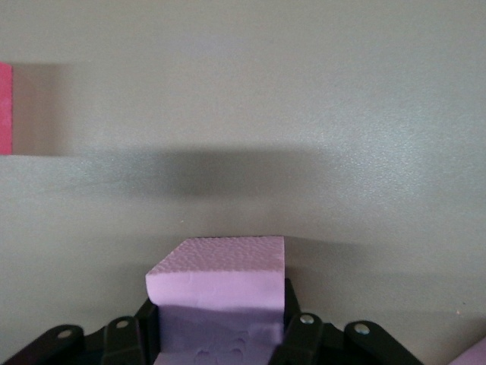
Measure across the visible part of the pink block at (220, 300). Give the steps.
Real size ≈ 5.8 cm
Edges: (151, 300), (284, 300)
Apparent size = 284 - 151 = 133 px
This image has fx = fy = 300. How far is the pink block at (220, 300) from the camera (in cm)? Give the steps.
Distance from the camera = focal length × real size / apparent size = 300 × 5.8 / 133 = 13.1 cm
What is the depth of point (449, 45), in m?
0.154
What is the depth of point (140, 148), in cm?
18.4
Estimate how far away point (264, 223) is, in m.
0.174
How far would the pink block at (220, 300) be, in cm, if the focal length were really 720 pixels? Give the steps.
Distance from the camera = focal length × real size / apparent size = 720 × 5.8 / 133 = 31.4 cm
